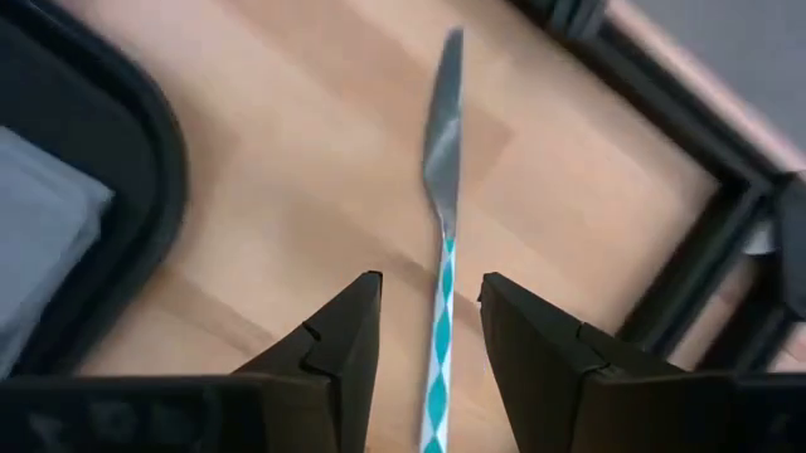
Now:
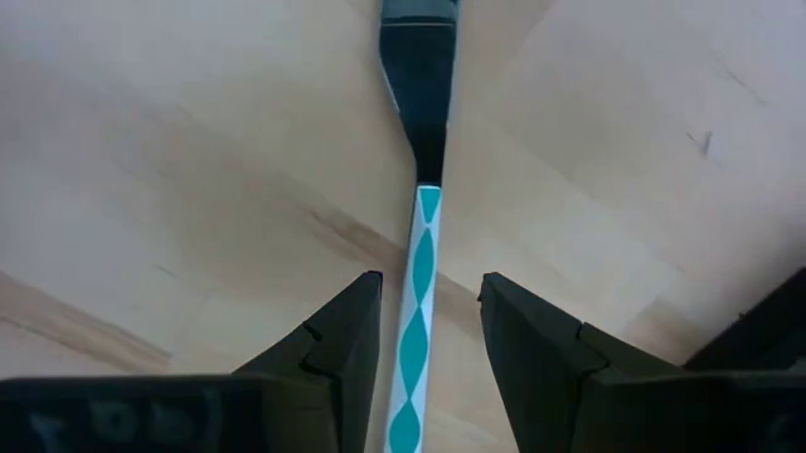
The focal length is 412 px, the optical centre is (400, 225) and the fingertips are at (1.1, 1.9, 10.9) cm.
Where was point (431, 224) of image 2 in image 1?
[450, 257]
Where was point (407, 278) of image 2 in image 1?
[437, 294]
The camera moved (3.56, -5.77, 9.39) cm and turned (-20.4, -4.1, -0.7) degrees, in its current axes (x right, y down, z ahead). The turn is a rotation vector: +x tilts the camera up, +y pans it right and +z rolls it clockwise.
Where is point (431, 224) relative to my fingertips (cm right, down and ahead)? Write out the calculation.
Same point in image 1: (450, 257)
Lens distortion: small
Without the rotation = (450, 257) rotated by (20.4, 4.1, 0.7) degrees = (483, 107)
Shift in y = 107 − 224 = -117 px
Pixels from centre = 107 − 225 = -118 px
Depth = (focal length × move down − pixels from centre × move ahead) ÷ shift = (412 × (-5.77) − (-118) × 9.39) ÷ (-117) = (-2377.24 − (-1108.02)) ÷ (-117) = -1269.22 ÷ (-117) = 10.8 cm
Right of the camera = (x − centre x) × depth ÷ focal length = (431 − 400) × 10.8 ÷ 412 = 0.8 cm
Down from the camera = (y − centre y) × depth ÷ focal length = (224 − 225) × 10.8 ÷ 412 = 0.0 cm
From the fingertips = (right, down, depth) − fingertips = (0.8, 0.0, 10.8) − (1.1, 1.9, 10.9) = (-0.3, -1.9, -0.1) cm
Between the fingers? maybe
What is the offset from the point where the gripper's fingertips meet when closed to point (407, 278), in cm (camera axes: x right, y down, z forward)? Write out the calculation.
Same point in image 1: (437, 294)
Lens distortion: small
Without the rotation = (437, 294) rotated by (20.4, 4.1, 0.7) degrees = (468, 146)
Shift in y = 146 − 278 = -132 px
Pixels from centre = 146 − 225 = -79 px
Depth = (focal length × move down − pixels from centre × move ahead) ÷ shift = (412 × (-5.77) − (-79) × 9.39) ÷ (-132) = (-2377.24 − (-741.81)) ÷ (-132) = -1635.43 ÷ (-132) = 12.4 cm
Right of the camera = (x − centre x) × depth ÷ focal length = (407 − 400) × 12.4 ÷ 412 = 0.2 cm
Down from the camera = (y − centre y) × depth ÷ focal length = (278 − 225) × 12.4 ÷ 412 = 1.6 cm
From the fingertips = (right, down, depth) − fingertips = (0.2, 1.6, 12.4) − (1.1, 1.9, 10.9) = (-0.9, -0.3, 1.5) cm
Between the fingers? maybe
